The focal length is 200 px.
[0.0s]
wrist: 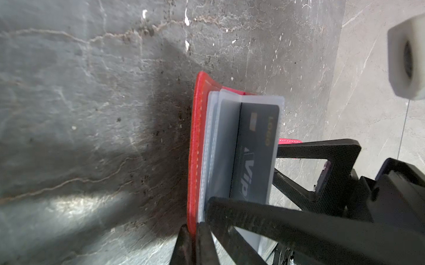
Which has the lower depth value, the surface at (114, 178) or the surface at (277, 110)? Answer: surface at (114, 178)
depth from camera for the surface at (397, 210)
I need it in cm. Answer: 9.6
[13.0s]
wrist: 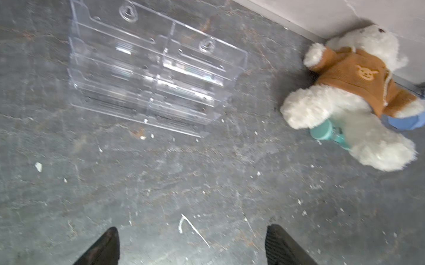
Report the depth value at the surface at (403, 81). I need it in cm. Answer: 65.3
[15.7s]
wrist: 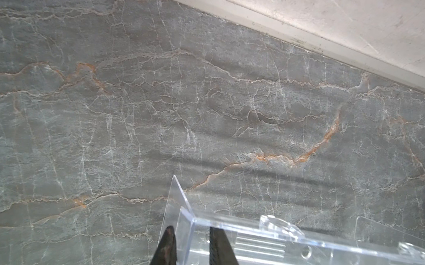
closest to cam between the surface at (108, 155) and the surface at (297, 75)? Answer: surface at (108, 155)
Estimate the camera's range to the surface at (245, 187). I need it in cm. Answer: 19.6
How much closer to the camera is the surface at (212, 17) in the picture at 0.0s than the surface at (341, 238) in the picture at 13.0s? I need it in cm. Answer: 33.2
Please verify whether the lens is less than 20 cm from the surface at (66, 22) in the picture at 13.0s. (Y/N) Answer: N
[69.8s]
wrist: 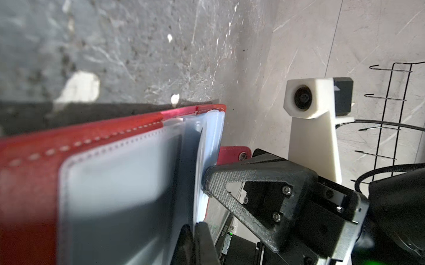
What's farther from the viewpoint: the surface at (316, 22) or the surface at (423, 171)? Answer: surface at (316, 22)
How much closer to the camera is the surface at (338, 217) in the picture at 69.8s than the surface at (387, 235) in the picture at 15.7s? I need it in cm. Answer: 10.6
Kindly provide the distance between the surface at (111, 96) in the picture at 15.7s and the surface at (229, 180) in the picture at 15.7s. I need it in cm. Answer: 12.6
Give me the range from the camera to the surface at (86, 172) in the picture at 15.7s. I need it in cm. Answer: 15.0
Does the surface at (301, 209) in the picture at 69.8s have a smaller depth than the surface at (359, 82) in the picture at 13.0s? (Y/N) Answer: Y
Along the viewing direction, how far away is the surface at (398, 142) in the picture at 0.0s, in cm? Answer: 59.9
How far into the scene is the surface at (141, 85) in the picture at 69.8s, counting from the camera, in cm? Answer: 6.9
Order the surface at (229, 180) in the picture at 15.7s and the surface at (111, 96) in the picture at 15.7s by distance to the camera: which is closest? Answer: surface at (111, 96) in the picture at 15.7s
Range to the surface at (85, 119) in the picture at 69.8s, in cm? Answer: 5.0
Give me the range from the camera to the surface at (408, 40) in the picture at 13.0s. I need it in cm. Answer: 49.3
